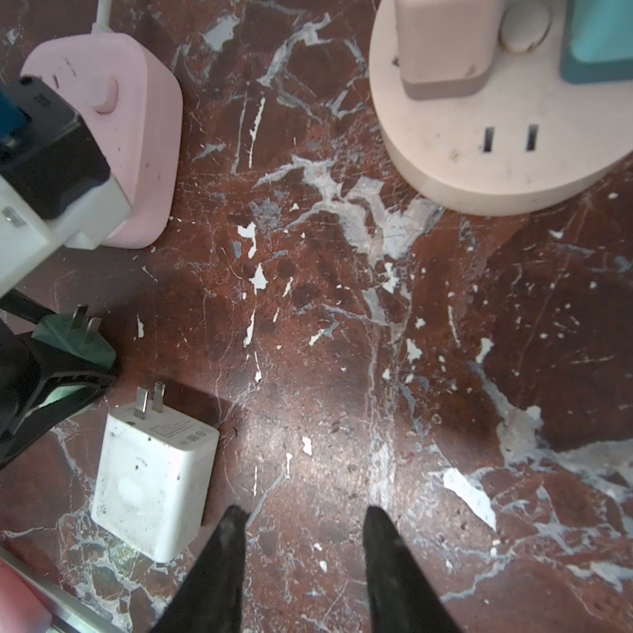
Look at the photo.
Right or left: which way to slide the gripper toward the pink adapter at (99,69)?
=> Left.
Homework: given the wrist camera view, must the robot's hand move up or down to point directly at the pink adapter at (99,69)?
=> Up.
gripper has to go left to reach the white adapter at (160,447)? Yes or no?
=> Yes.
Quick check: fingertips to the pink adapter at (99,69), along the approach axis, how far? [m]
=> 0.153 metres.
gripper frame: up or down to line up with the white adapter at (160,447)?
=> Down.
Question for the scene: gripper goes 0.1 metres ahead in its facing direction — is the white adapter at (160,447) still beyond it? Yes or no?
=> No.
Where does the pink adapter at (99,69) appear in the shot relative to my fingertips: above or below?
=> Above.
